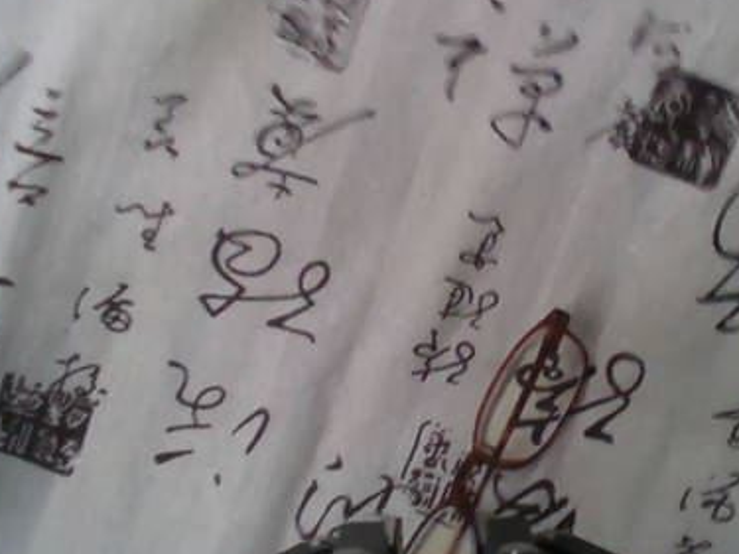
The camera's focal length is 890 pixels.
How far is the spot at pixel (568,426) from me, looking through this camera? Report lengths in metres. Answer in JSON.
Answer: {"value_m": 0.278}
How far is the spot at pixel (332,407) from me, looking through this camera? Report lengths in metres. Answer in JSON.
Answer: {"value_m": 0.287}
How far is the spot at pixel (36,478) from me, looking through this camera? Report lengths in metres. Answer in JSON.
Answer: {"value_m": 0.301}
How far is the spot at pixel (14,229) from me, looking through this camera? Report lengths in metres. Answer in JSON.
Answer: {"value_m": 0.290}
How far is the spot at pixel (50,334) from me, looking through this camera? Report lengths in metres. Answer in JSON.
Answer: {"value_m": 0.294}
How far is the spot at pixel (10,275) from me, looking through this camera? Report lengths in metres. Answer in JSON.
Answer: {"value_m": 0.292}
